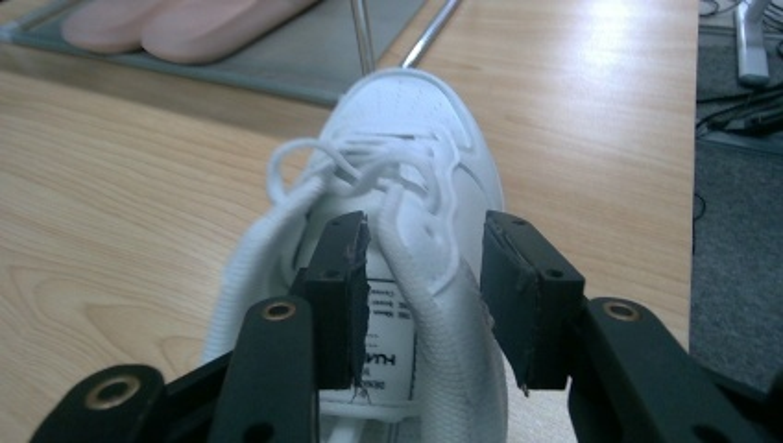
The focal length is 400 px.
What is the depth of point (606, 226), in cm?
22.2
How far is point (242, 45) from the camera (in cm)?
37.4
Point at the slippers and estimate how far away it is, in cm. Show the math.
Position in the image: (174, 23)
Endpoints: (61, 31), (268, 31)
Size in the image = 268 - 61 = 207 px
True size ≈ 19.6 cm
Depth = focal length · true size / size in the image = 400 · 19.6 / 207 = 37.9 cm
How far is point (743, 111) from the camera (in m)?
1.110
